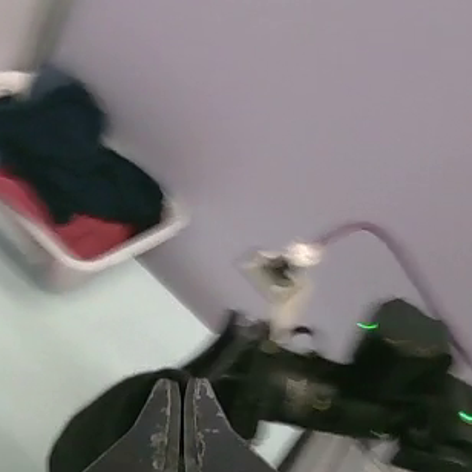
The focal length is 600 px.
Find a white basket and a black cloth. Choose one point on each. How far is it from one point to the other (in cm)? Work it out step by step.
White basket: at (46, 258), depth ≈ 77.6 cm
Black cloth: at (46, 135), depth ≈ 82.3 cm
Offset across the image ≈ 17.5 cm
Depth offset = 82.3 − 77.6 = 4.7 cm
Straight-line distance = √(offset across the image² + depth offset²) = √(17.5² + 4.7²) = 18.1 cm
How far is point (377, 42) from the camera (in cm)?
68.2
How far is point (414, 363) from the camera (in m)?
0.426
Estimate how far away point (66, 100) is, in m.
0.880
